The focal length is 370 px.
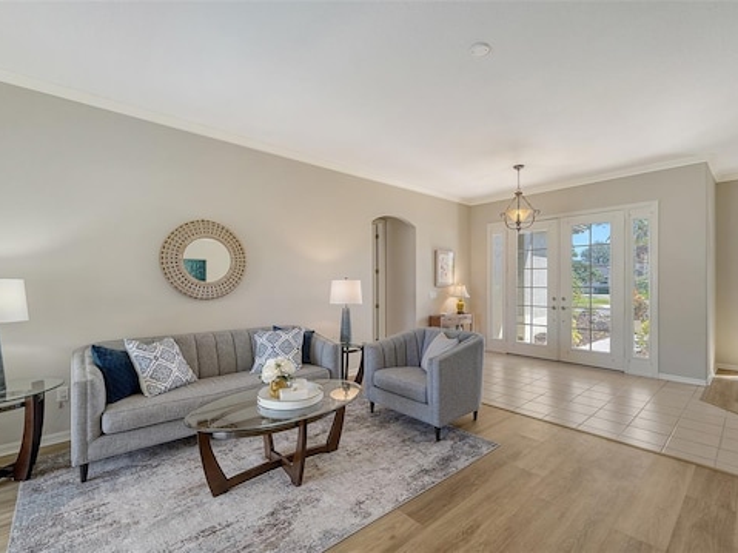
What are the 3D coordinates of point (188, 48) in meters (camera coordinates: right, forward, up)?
(-1.19, 2.50, 1.52)

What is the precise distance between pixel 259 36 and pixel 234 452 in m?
2.94

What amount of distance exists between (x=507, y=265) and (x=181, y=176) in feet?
17.0

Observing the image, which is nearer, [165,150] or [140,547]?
[140,547]

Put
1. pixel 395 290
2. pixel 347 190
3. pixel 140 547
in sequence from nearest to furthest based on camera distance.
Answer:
pixel 140 547
pixel 347 190
pixel 395 290

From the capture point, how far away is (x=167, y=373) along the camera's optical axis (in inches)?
116

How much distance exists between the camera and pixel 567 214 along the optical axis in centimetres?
557

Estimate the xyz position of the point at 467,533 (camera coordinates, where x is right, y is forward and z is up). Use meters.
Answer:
(0.53, 1.92, -1.37)

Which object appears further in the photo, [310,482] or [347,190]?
[347,190]

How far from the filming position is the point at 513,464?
2.61 m

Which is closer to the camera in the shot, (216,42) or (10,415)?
(216,42)

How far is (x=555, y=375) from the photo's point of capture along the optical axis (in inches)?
194

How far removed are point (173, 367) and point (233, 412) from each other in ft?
3.03

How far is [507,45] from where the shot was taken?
7.64 feet

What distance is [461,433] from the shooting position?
10.3 ft

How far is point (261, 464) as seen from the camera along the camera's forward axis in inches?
102

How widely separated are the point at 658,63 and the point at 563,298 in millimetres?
3792

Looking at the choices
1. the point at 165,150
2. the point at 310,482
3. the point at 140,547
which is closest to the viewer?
the point at 140,547

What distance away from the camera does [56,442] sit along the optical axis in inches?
119

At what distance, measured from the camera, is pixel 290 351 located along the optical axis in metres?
3.63

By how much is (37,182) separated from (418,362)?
12.0ft

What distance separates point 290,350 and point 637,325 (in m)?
4.66

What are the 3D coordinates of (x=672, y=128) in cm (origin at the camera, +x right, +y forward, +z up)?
(306, 353, 148)
